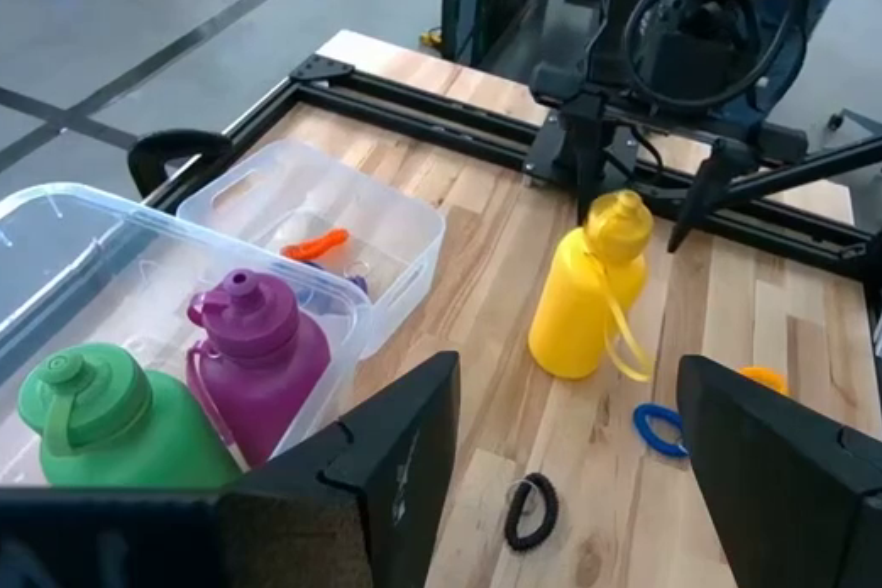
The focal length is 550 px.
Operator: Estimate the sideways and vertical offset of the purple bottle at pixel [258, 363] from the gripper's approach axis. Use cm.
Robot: left 15.4 centimetres, then down 8.4 centimetres
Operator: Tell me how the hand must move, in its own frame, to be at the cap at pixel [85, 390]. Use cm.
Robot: left 20.6 centimetres, then down 7.0 centimetres, then forward 11.7 centimetres
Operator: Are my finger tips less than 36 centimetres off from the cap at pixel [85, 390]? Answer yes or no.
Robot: yes
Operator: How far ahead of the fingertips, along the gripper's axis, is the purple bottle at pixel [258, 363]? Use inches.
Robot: 6.7 inches
